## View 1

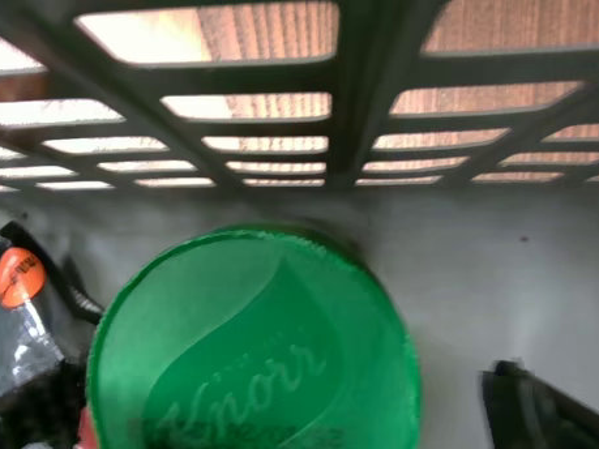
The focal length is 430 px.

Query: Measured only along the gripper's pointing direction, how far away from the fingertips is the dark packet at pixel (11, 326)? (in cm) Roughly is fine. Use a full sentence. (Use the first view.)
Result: The approach depth from the fingertips to the dark packet at pixel (11, 326) is about 5 cm.
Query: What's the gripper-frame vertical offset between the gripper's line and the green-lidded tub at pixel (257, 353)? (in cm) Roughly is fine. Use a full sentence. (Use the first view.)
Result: The TCP, moving up or down in the tool frame to center on the green-lidded tub at pixel (257, 353), needs to go 1 cm up.
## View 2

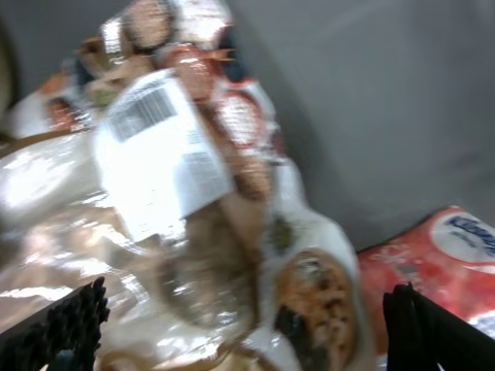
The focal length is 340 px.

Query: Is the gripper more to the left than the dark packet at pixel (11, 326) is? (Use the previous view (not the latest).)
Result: no
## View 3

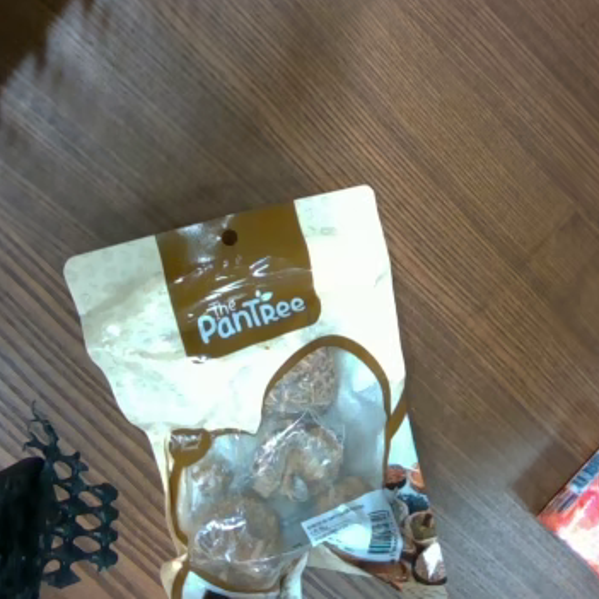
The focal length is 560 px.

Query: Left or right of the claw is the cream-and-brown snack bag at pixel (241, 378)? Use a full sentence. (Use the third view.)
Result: Relative to the gripper, the cream-and-brown snack bag at pixel (241, 378) is on the left.
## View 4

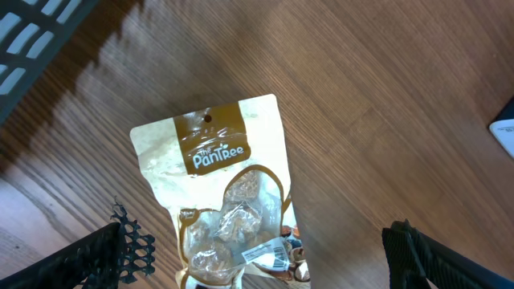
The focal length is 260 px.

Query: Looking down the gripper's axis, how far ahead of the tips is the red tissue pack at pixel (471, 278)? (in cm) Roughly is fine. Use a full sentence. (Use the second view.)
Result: The gripper's remaining advance to be level with the red tissue pack at pixel (471, 278) is 2 cm.
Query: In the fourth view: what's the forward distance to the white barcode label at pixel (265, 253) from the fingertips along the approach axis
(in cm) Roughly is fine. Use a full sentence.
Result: Depth-wise, along the approach, the white barcode label at pixel (265, 253) lies in front of the fingers by 12 cm.
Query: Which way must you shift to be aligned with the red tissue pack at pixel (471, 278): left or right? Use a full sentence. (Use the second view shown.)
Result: To center on the red tissue pack at pixel (471, 278), the arm must translate right.
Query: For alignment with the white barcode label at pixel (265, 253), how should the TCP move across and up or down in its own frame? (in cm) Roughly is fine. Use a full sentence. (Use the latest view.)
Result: In the plane normal to the approach direction, the tool must move to align with the white barcode label at pixel (265, 253) by 1 cm right and 15 cm down.
